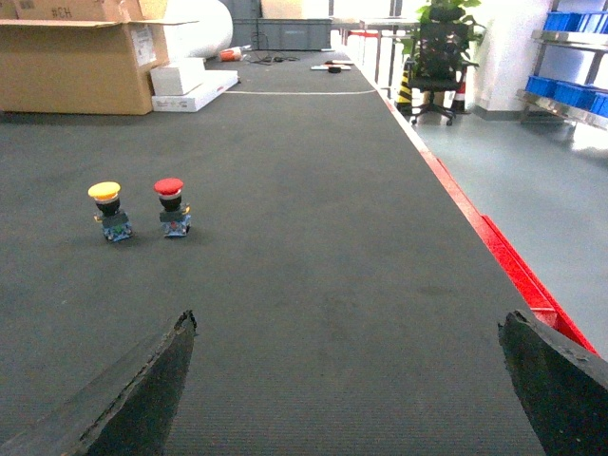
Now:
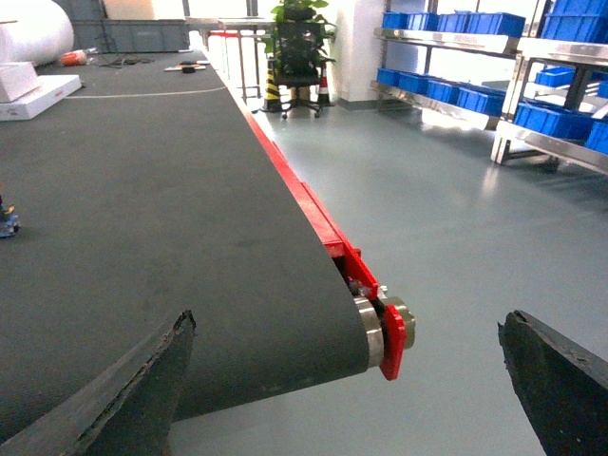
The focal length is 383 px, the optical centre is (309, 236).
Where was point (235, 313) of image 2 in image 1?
[432, 391]
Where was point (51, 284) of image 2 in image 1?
[222, 303]
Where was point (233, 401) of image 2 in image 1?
out of view
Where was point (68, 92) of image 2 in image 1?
[227, 87]
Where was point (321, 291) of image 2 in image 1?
hidden
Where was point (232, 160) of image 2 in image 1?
[394, 176]
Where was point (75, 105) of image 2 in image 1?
[233, 100]
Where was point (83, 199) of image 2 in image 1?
[245, 203]
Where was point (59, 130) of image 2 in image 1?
[220, 125]
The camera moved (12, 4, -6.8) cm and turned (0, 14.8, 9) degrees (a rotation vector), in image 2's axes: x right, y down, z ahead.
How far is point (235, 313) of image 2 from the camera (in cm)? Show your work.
In image 1: (432, 391)
Lens distortion: small
With the camera's turn undone = (432, 391) rotated by (0, -14.8, -9) degrees = (351, 370)
Disparity in x = 351 - 235 = 116 px
Pixels from centre = 351 - 309 = 42 px
Depth = (focal length * move right - pixels from centre * move ahead) / disparity = (383 * 12 - 42 * (-6.8)) / 116 = (4596 - (-285.6)) / 116 = 4881.6 / 116 = 42.1 cm
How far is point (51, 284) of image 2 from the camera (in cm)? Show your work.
In image 1: (222, 303)
Lens distortion: small
With the camera's turn undone = (222, 303) rotated by (0, -14.8, -9) degrees = (123, 332)
Disparity in x = 123 - 51 = 72 px
Pixels from centre = 123 - 309 = -186 px
Depth = (focal length * move right - pixels from centre * move ahead) / disparity = (383 * 12 - (-186) * (-6.8)) / 72 = (4596 - 1264.8) / 72 = 3331.2 / 72 = 46.3 cm
